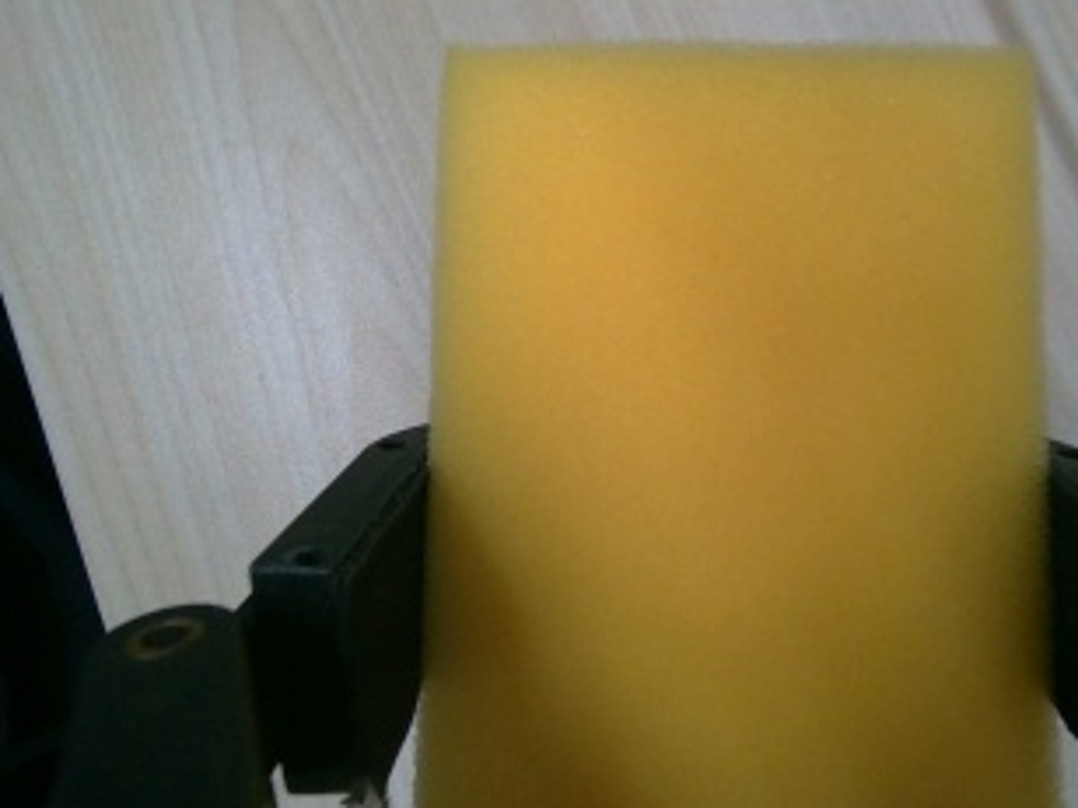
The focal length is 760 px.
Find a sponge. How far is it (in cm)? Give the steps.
Pixel: (733, 428)
Edges: (432, 438), (1041, 438)
Size in pixels = 1041 - 432 = 609 px
Physical size ~ 6.5 cm
Distance from the camera = focal length * physical size / size in pixels = 760 * 6.5 / 609 = 8.1 cm
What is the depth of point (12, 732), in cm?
20.1
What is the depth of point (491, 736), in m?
0.079
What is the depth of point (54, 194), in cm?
16.5
